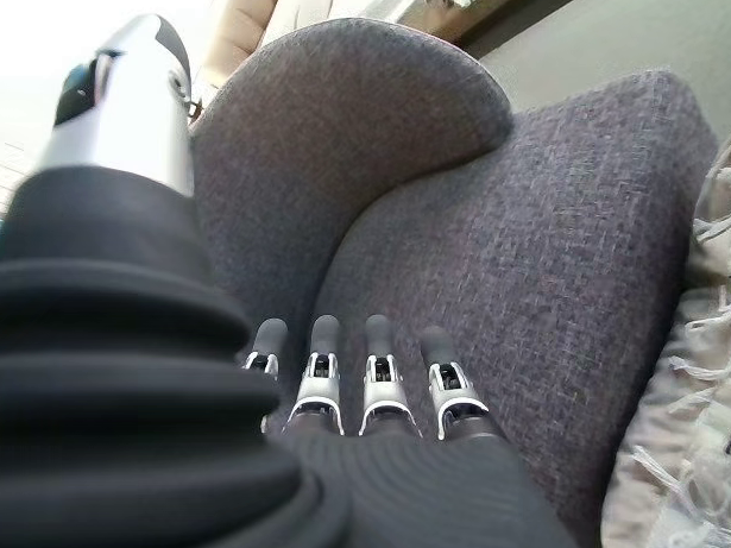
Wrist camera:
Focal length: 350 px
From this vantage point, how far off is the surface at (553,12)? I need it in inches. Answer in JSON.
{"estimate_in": 42.6}

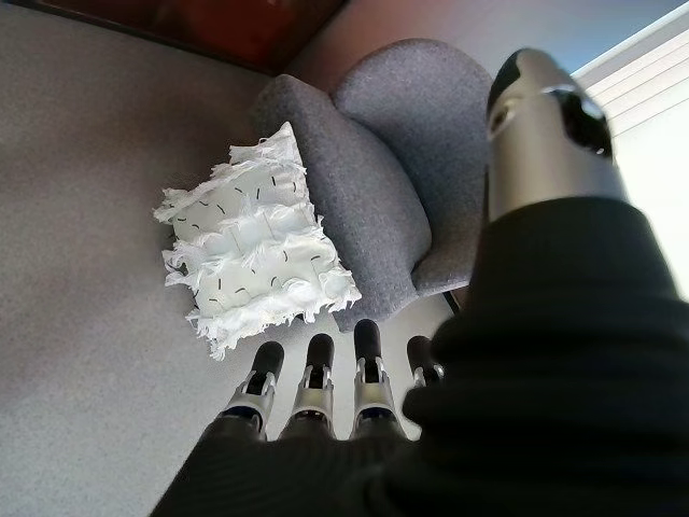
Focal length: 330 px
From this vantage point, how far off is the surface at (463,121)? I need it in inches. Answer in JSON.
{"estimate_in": 42.0}

